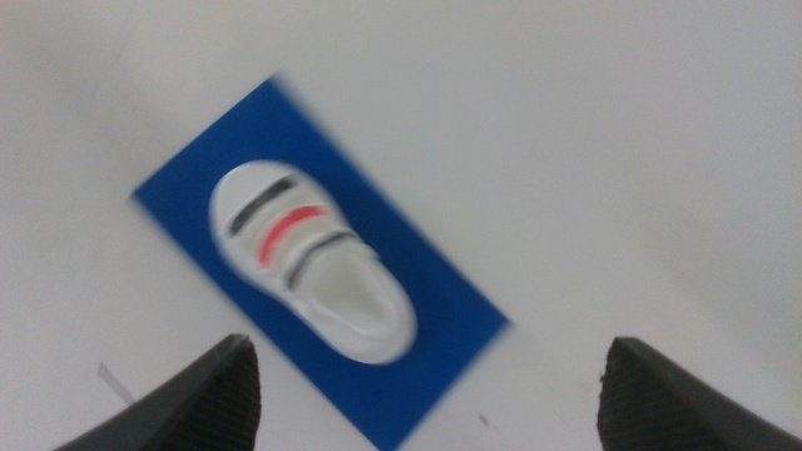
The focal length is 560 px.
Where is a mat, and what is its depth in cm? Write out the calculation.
Position in the image: (426, 301)
Opposite edges: (199, 136), (446, 390)
Span in the image = sqrt((446 - 199)**2 + (390 - 136)**2) = 354 px
Real span ~ 18.7 cm
Depth = focal length * real span / span in the image = 560 * 18.7 / 354 = 29.6 cm
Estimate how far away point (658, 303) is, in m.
0.322
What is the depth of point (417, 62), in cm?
32.2
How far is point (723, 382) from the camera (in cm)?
31.9
